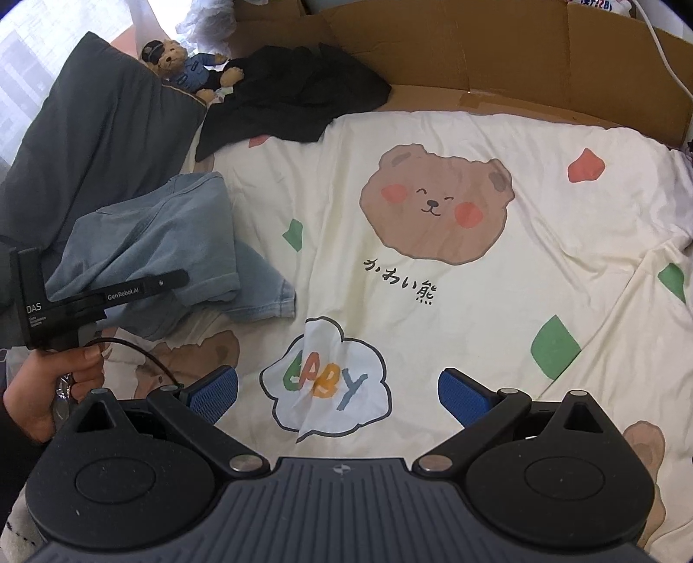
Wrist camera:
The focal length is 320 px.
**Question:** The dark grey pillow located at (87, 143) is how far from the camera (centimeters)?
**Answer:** 46.3

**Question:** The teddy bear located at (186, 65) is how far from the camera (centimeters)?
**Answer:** 61.5

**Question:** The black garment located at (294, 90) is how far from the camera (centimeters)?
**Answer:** 57.8

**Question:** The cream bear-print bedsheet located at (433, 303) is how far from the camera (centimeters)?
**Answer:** 34.3

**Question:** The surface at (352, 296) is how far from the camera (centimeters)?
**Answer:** 37.9

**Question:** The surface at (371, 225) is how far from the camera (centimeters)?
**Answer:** 42.0

